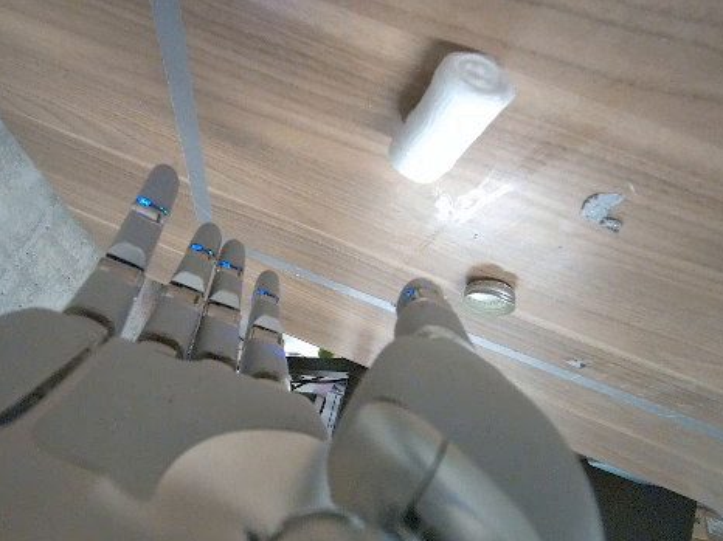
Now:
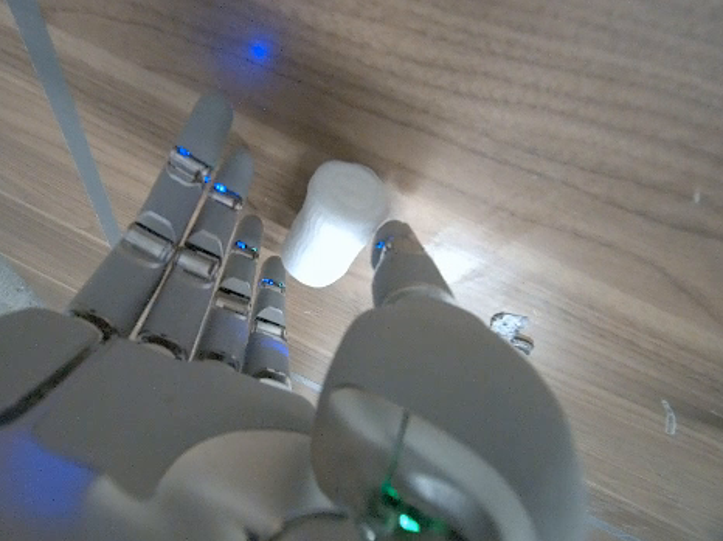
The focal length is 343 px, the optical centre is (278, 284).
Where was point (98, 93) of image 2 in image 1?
[212, 15]
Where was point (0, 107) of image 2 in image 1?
[102, 46]
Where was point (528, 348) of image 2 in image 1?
[617, 226]
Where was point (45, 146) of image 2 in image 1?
[142, 82]
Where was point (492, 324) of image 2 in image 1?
[583, 209]
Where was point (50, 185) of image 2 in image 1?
[138, 124]
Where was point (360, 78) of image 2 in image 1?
out of view
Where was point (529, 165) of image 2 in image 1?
[661, 28]
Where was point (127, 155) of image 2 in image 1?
[230, 79]
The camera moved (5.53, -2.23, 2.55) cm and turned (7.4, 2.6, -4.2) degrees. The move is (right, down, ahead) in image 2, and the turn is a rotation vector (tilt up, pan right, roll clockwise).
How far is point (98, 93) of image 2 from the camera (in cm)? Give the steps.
In image 1: (212, 15)
Lens distortion: small, but non-square pixels can throw off triangulation
Depth by eye ≈ 17.3 cm
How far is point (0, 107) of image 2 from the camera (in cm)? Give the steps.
In image 1: (102, 46)
Lens distortion: small, but non-square pixels can throw off triangulation
Depth by eye ≈ 21.3 cm
